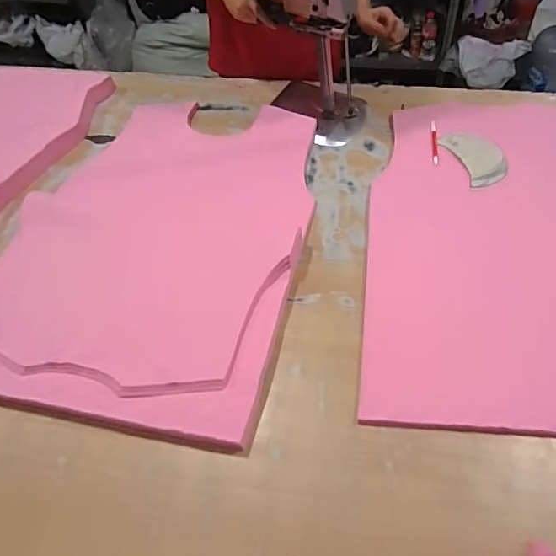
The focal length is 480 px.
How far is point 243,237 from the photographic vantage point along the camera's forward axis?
97.4 centimetres

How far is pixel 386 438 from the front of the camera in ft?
2.433

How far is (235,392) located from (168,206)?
1.434 feet

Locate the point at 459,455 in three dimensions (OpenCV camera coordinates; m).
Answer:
(0.267, 0.256, 0.711)

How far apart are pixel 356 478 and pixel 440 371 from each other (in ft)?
0.667

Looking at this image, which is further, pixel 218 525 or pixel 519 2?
pixel 519 2

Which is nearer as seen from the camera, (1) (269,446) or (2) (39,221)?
(1) (269,446)

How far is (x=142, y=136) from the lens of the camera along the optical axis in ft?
3.757

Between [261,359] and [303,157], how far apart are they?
1.614 feet

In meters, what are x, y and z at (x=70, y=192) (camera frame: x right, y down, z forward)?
(-0.438, -0.188, 1.072)

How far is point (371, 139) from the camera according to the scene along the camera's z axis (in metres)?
1.081

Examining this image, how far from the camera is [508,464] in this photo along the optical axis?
0.683 metres

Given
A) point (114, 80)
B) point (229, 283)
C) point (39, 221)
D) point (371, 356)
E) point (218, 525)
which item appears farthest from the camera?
point (114, 80)

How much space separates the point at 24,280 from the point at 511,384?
0.840m

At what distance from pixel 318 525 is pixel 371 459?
112 mm

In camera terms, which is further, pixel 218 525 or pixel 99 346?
pixel 99 346

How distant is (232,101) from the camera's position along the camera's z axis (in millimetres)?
1214

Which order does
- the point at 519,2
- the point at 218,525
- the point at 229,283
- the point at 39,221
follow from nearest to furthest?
the point at 218,525 < the point at 229,283 < the point at 39,221 < the point at 519,2

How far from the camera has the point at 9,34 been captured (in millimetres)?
2307

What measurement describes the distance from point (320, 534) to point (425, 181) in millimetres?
665

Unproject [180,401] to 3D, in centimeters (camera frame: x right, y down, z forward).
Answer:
(-14.4, 18.3, 78.4)

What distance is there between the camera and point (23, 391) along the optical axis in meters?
0.830

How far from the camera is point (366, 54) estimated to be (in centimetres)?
211.6
